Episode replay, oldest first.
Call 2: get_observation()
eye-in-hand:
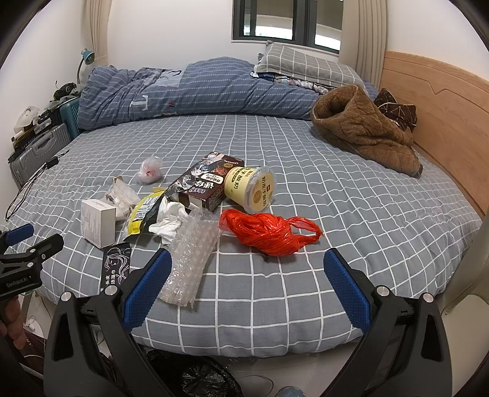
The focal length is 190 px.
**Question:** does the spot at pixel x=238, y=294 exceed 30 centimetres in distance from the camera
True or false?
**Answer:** False.

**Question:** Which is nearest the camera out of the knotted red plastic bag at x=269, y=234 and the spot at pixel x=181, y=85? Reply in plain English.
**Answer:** Weighing the knotted red plastic bag at x=269, y=234 against the spot at pixel x=181, y=85 for camera distance, the nearer is the knotted red plastic bag at x=269, y=234.

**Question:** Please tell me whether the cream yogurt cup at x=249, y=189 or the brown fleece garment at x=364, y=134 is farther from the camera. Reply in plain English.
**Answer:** Of the cream yogurt cup at x=249, y=189 and the brown fleece garment at x=364, y=134, the one farther from the camera is the brown fleece garment.

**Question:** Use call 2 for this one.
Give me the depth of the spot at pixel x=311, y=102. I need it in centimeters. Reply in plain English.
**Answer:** The picture puts the spot at pixel x=311, y=102 at a depth of 83.1 centimetres.

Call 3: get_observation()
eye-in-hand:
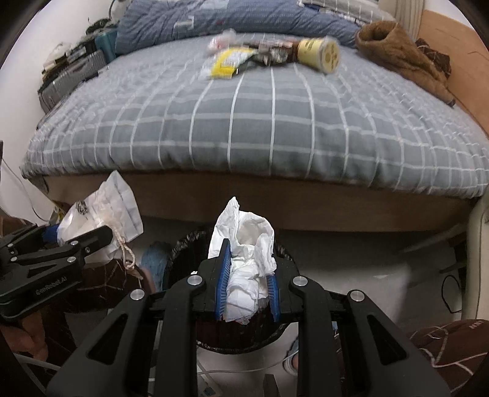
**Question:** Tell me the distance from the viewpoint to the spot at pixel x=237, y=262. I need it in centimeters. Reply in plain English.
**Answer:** The spot at pixel x=237, y=262 has a depth from the camera of 10.0 centimetres.

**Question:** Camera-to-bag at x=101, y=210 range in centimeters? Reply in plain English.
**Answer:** From the viewpoint of this photo, the bag at x=101, y=210 is 13.9 centimetres away.

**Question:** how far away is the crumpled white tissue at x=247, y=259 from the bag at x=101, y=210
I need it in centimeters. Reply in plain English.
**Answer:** A string stretched from the bag at x=101, y=210 to the crumpled white tissue at x=247, y=259 would measure 14.7 centimetres.

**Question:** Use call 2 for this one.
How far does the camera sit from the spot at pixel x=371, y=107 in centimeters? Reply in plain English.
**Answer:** Relative to the camera, the spot at pixel x=371, y=107 sits at a depth of 51.9 centimetres.

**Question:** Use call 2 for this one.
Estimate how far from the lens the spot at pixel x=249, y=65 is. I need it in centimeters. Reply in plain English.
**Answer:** The spot at pixel x=249, y=65 lies at roughly 87.0 centimetres from the camera.

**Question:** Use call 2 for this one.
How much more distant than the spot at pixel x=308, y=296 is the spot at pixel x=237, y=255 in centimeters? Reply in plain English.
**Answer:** Along the optical axis, the spot at pixel x=237, y=255 is offset behind the spot at pixel x=308, y=296 by 4.5 centimetres.

